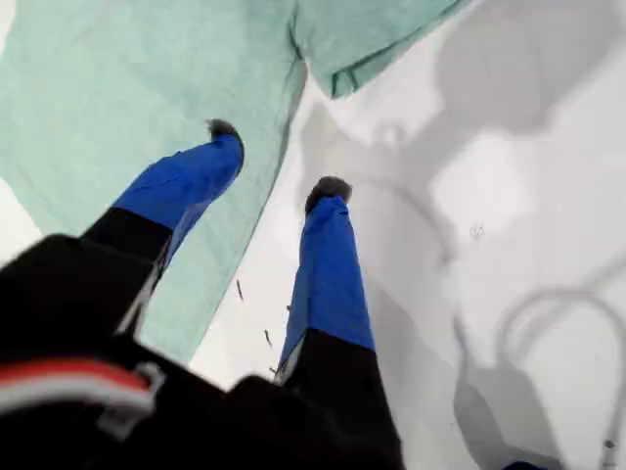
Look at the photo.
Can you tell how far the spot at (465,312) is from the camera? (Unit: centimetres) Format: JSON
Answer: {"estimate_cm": 23.4}
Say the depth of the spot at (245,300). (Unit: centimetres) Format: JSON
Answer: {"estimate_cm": 30.3}
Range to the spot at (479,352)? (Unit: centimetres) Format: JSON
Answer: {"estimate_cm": 23.4}
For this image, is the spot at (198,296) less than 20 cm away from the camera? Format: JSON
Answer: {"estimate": false}
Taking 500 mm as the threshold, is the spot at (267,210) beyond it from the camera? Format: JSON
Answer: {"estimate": false}
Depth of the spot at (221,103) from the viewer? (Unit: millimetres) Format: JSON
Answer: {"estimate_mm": 274}
